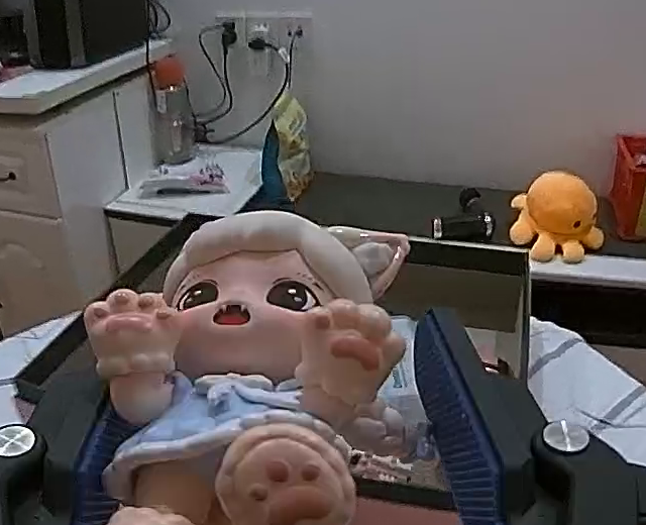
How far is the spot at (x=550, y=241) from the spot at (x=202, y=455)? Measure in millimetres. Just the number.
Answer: 1148
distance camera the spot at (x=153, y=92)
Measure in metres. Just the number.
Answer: 1.404
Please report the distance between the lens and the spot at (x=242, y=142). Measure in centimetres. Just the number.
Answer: 153.5
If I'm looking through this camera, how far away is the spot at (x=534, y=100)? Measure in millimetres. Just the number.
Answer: 1307
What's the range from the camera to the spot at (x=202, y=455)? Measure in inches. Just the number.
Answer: 3.2
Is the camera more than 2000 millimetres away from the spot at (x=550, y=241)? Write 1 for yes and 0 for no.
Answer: 0
